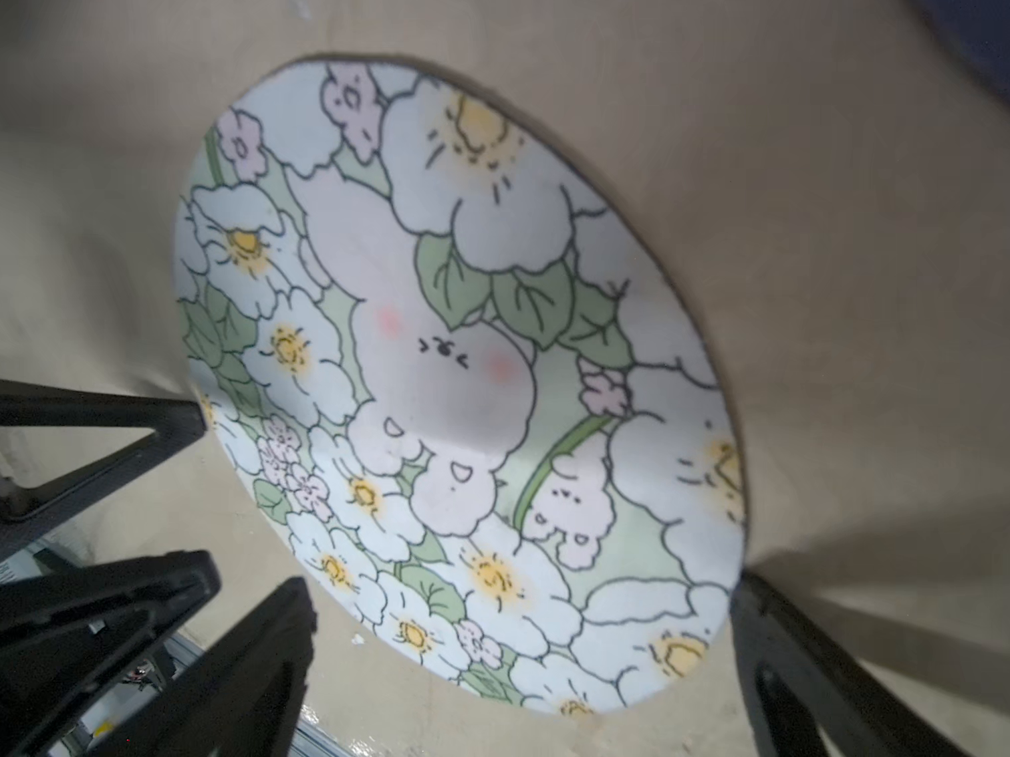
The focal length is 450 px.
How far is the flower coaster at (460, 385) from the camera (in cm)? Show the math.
Actual size ≈ 15.5 cm
Edge pixels: (239, 98), (681, 679)
Size in pixels = √((681 − 239)² + (679 − 98)²) = 730 px
Distance = focal length × actual size / size in pixels = 450 × 15.5 / 730 = 9.6 cm
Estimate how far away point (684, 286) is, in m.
0.070
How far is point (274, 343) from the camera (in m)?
0.123
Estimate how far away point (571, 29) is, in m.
0.063
